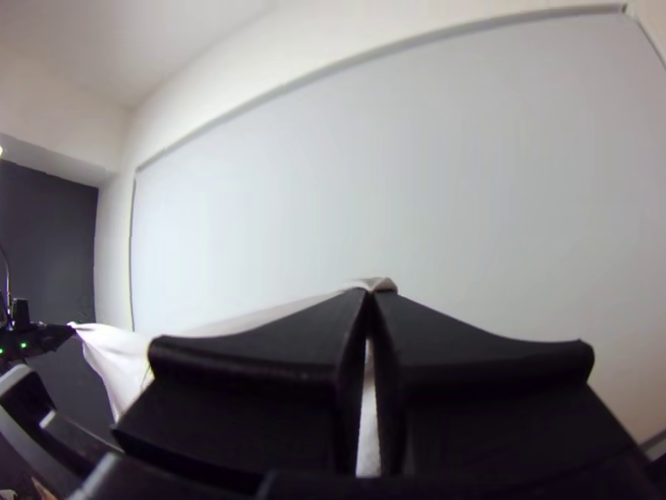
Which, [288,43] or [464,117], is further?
[288,43]

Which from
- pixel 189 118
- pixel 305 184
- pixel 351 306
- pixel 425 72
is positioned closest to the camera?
pixel 351 306

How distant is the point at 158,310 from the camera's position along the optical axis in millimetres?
972

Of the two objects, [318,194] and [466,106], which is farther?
[318,194]

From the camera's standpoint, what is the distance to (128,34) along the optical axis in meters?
0.882

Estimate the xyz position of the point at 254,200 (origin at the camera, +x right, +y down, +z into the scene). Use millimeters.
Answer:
(-196, -120, 772)

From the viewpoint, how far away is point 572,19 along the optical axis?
410 millimetres

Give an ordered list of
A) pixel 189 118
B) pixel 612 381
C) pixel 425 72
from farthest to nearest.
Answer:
1. pixel 189 118
2. pixel 425 72
3. pixel 612 381

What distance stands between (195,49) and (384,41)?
81.2 centimetres

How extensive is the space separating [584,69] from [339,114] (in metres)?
0.558

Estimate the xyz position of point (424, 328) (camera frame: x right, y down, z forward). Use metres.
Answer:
(0.018, 0.016, 0.062)

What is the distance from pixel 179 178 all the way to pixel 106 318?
2.911ft

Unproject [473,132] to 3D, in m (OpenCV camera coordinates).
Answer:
(0.264, -0.219, 0.531)

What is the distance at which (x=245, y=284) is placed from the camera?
0.772 metres

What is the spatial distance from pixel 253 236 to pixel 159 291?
48.7cm

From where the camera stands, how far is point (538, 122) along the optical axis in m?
0.469

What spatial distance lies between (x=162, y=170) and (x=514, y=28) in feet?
3.832

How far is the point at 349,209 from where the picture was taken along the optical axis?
647 mm

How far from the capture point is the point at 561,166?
45.0 centimetres

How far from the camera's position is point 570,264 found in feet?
1.451

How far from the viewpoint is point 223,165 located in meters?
0.842

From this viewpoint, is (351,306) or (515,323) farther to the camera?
(515,323)

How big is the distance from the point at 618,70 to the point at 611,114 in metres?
0.120
